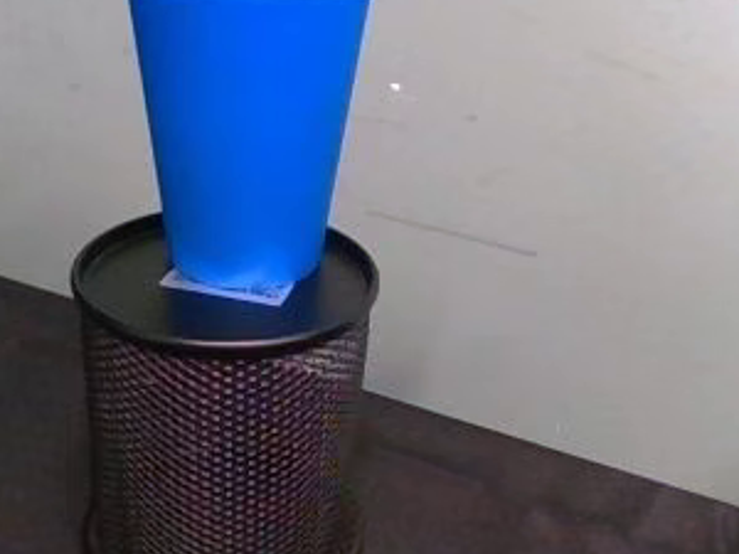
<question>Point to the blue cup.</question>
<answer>column 247, row 126</answer>
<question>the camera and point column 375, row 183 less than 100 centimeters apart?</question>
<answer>yes</answer>
